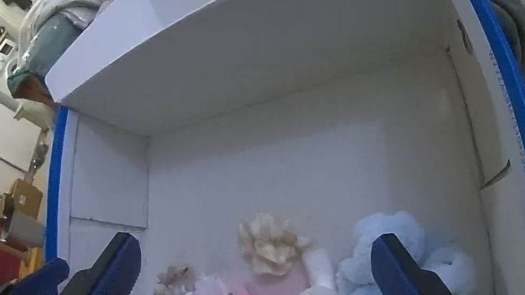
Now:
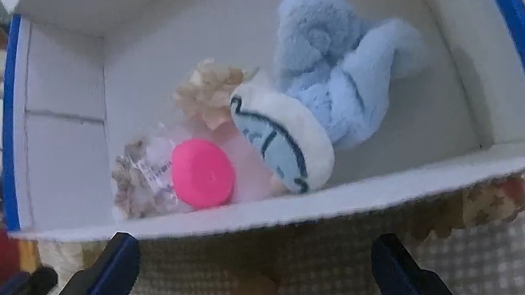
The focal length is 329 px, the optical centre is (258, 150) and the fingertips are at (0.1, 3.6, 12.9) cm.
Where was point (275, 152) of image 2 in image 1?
out of view
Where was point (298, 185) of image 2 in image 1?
out of view
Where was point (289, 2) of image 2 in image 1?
[368, 225]
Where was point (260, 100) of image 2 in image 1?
out of view
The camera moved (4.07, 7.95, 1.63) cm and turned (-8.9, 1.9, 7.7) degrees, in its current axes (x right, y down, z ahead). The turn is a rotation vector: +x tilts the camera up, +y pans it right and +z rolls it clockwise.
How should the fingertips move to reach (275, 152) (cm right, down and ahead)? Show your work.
Match in image 1: out of view, so can't triangulate
Depth ≈ 14.5 cm
Right of the camera = (x - centre x) · depth / focal length = (275 - 258) · 14.5 / 329 = 0.7 cm
Down from the camera = (y - centre y) · depth / focal length = (152 - 150) · 14.5 / 329 = 0.1 cm
Offset = (right, down, depth) - fingertips = (0.7, 0.1, 14.5) - (0.1, 3.6, 12.9) = (0.6, -3.5, 1.6) cm
Between the fingers? no
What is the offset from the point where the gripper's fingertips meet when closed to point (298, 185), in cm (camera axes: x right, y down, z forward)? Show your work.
Match in image 1: out of view, so can't triangulate
Depth ≈ 14.8 cm
Right of the camera = (x - centre x) · depth / focal length = (298 - 258) · 14.8 / 329 = 1.8 cm
Down from the camera = (y - centre y) · depth / focal length = (185 - 150) · 14.8 / 329 = 1.6 cm
Offset = (right, down, depth) - fingertips = (1.8, 1.6, 14.8) - (0.1, 3.6, 12.9) = (1.7, -2.0, 1.9) cm
Between the fingers? no
